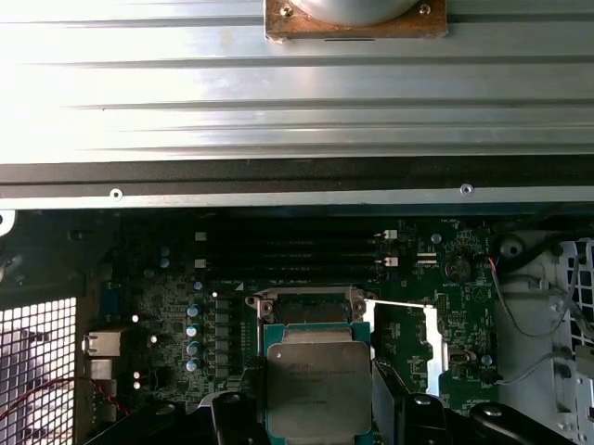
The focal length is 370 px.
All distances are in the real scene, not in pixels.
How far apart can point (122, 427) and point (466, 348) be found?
26.2cm

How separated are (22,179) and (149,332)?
174 millimetres

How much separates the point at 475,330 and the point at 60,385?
0.297 m

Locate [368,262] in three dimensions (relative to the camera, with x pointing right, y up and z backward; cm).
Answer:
(5.5, -2.8, -28.4)

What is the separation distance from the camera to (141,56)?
32.4 cm

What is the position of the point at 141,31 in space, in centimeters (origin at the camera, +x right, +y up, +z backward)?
(-14.0, 17.5, -32.6)

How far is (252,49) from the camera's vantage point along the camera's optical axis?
1.059ft

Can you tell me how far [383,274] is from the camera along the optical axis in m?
0.284

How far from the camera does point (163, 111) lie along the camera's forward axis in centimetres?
31.9

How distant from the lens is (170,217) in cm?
28.7

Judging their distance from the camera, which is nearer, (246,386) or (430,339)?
(246,386)

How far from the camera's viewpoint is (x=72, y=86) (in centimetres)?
32.2

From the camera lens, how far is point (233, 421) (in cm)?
9.4

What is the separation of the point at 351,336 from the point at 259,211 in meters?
0.152

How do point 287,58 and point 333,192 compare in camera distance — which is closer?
point 333,192

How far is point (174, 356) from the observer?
0.284 m

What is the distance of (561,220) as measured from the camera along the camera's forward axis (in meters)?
0.299

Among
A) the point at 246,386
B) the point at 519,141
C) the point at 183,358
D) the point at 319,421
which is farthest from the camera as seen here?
the point at 519,141

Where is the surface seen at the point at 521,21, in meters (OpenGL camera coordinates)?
(0.199, 0.183, -0.323)

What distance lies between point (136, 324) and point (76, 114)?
0.626ft

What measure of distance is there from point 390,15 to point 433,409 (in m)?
0.315

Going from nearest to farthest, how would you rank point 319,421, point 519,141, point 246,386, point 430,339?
point 246,386
point 319,421
point 430,339
point 519,141

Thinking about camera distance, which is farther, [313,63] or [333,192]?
[313,63]
